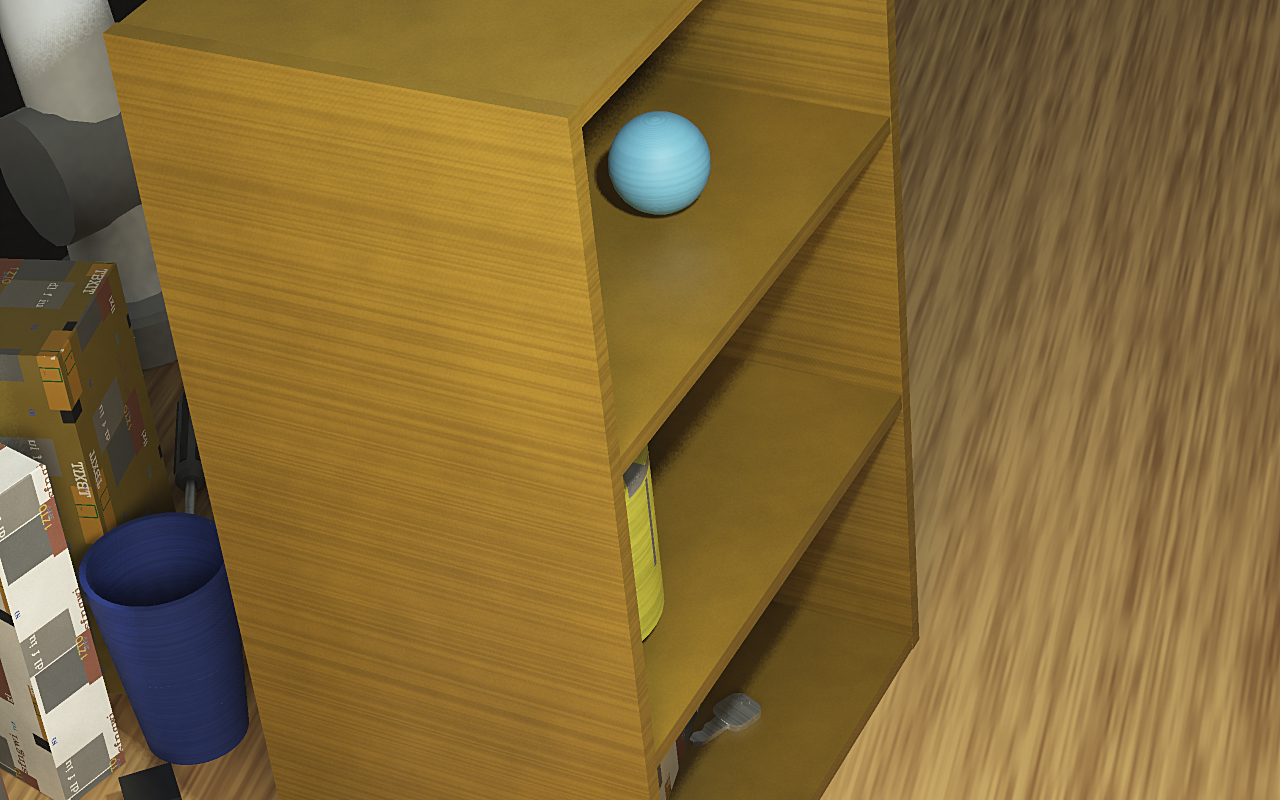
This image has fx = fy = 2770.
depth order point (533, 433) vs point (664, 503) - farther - Point (664, 503).
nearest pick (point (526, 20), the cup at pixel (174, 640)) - Point (526, 20).
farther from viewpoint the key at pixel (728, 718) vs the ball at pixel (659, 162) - The key.
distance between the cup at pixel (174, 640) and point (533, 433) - 1.1 feet.
